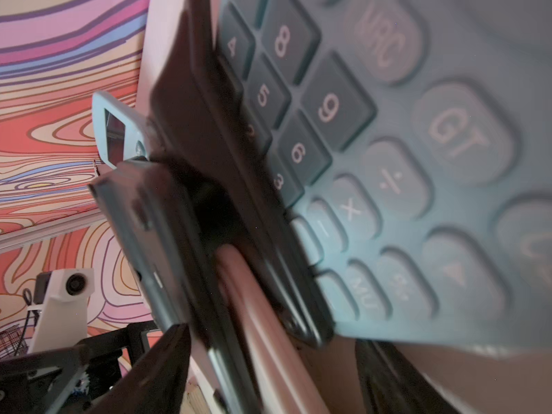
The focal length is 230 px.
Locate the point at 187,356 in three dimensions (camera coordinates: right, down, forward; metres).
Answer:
(-0.037, 0.058, 0.097)

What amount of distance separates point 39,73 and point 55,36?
0.05m

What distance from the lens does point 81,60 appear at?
0.769 ft

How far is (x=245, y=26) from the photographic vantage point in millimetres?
72

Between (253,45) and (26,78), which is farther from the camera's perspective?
(26,78)

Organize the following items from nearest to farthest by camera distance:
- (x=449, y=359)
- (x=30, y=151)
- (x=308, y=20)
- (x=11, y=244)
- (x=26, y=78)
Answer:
1. (x=308, y=20)
2. (x=449, y=359)
3. (x=26, y=78)
4. (x=30, y=151)
5. (x=11, y=244)

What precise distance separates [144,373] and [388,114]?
0.305 feet

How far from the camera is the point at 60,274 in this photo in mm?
256

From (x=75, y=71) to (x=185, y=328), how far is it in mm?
290

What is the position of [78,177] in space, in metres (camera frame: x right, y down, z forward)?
(-0.391, -0.055, 0.461)

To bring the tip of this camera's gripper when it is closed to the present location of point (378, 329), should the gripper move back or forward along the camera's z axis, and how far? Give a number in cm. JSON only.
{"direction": "back", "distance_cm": 2.4}

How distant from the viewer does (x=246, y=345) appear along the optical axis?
0.09 m

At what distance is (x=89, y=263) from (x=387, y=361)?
0.84 meters

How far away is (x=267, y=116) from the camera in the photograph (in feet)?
0.25

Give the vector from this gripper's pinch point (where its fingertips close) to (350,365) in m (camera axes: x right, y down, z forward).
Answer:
(0.036, 0.023, 0.020)

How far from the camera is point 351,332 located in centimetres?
8.2

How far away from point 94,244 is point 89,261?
1.85 inches

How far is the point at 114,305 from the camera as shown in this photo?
2.241 ft

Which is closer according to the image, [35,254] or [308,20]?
[308,20]

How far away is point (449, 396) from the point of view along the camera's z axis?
8.2 cm

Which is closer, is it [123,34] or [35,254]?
[123,34]

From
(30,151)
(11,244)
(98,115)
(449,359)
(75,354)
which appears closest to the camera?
(449,359)

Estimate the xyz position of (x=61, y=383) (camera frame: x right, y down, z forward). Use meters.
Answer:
(-0.161, 0.124, 0.175)

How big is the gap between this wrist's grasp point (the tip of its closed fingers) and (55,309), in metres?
0.29

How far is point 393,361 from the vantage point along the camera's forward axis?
72 mm

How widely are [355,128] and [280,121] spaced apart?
0.086 feet

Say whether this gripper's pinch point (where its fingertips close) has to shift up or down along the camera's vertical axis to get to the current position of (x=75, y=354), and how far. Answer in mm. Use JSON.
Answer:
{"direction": "down", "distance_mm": 57}
